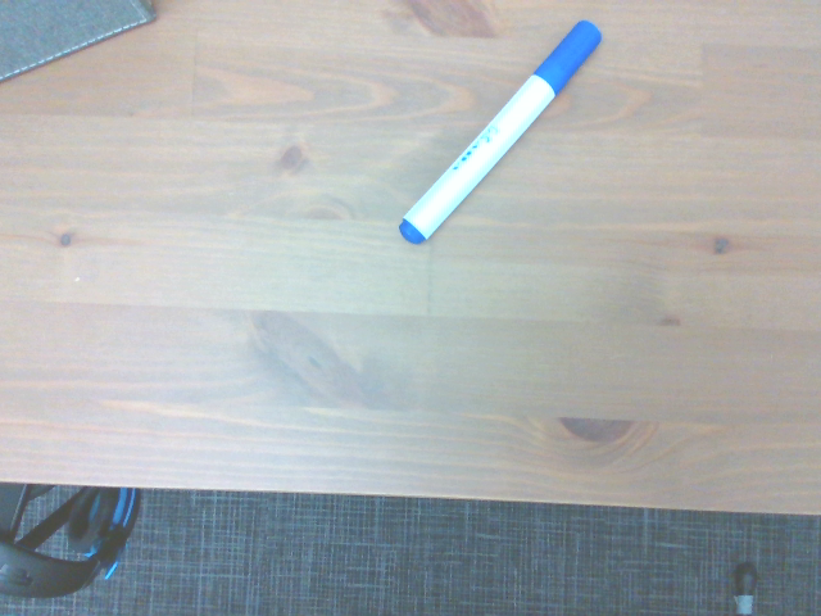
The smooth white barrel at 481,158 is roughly 0.016 m across.
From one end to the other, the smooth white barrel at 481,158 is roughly 0.142 m.
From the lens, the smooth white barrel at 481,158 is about 0.379 m away.
